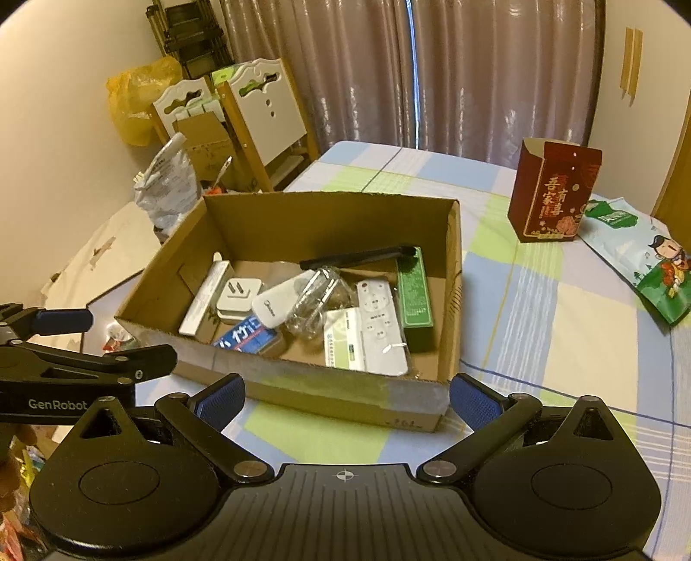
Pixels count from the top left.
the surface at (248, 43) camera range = 135.0 centimeters.
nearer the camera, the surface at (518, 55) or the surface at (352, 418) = The surface at (352, 418).
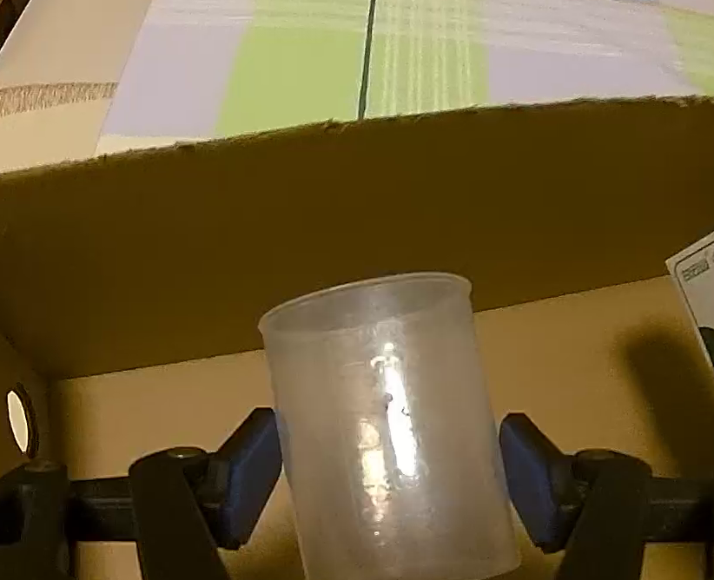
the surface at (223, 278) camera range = 21.5 centimeters.
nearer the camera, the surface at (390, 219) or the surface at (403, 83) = The surface at (390, 219).
